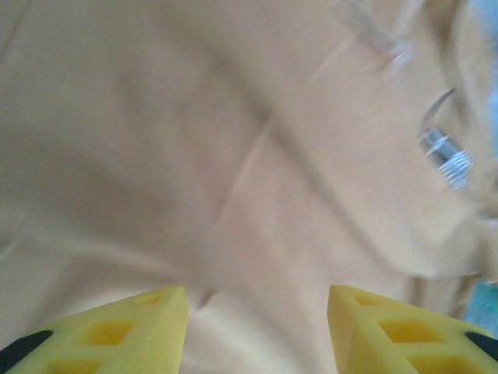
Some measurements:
- move to the cloth located at <223, 149> in tool frame: left by 1.4 cm; up by 3.0 cm; forward by 5.4 cm
